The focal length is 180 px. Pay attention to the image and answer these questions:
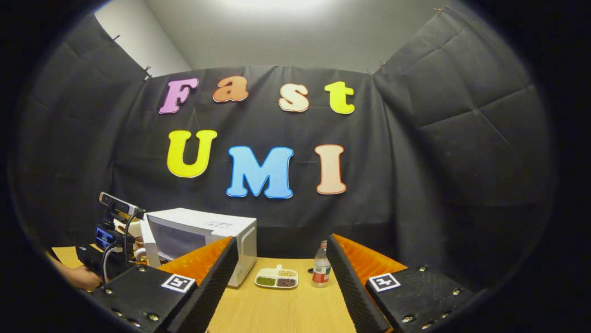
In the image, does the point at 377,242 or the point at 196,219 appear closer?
the point at 196,219

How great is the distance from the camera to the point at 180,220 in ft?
1.72

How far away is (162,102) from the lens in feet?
3.17

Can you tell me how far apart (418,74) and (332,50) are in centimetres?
192.9

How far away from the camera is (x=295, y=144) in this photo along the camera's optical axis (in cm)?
98.7

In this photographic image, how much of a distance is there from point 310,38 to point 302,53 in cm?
32.1

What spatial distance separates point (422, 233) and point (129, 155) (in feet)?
5.98

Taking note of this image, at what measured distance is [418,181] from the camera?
70.5 centimetres

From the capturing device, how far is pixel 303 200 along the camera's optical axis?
0.92m

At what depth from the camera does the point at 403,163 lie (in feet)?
2.63

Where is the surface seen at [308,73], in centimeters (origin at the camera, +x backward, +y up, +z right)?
(-112.6, 75.6, 10.6)

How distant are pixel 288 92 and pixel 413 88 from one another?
2.492 feet

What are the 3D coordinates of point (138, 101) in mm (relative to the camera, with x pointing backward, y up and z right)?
(-945, 600, -1266)

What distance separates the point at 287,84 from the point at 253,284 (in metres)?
1.24

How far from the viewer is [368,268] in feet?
0.30

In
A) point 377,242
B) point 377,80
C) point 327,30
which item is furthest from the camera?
point 327,30

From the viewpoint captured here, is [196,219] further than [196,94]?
No

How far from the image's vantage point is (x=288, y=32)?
5.798 feet

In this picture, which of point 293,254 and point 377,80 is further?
point 377,80

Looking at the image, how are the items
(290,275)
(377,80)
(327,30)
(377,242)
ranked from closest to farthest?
(290,275) → (377,242) → (377,80) → (327,30)

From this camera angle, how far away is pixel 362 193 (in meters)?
0.92

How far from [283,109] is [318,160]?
1.345 ft

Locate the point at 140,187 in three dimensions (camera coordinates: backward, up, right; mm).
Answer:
(-837, -160, -999)
